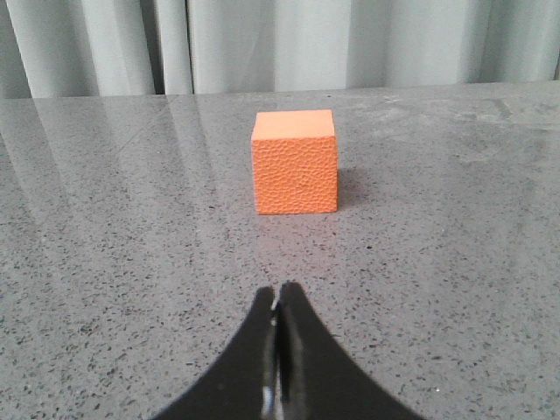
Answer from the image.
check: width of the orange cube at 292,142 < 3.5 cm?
no
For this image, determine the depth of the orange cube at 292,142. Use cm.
Its depth is about 29.3 cm.
